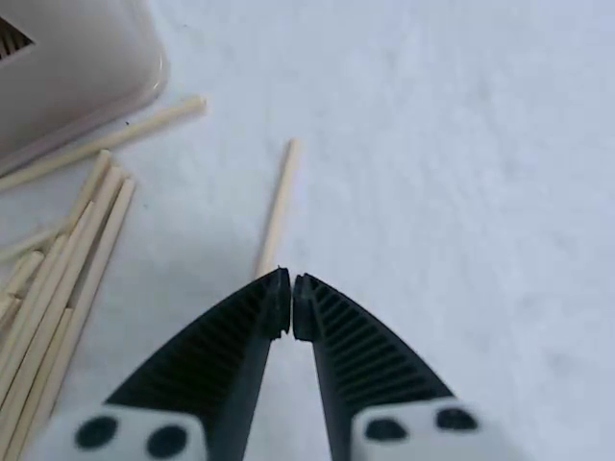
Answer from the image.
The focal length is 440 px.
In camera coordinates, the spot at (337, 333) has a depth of 10.7 cm.
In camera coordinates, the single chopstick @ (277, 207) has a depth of 20.0 cm.
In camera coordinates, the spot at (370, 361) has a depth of 9.6 cm.
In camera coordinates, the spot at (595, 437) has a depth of 17.3 cm.
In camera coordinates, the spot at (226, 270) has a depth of 19.9 cm.
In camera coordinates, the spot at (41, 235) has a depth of 21.1 cm.
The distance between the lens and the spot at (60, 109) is 18.3 cm.
